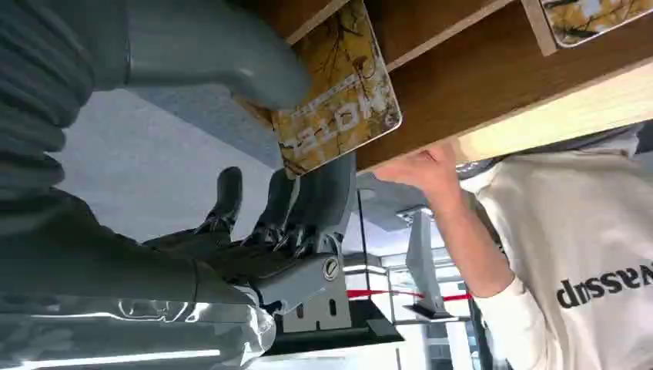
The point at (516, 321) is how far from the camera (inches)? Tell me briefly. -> Looks like 20.3 inches.
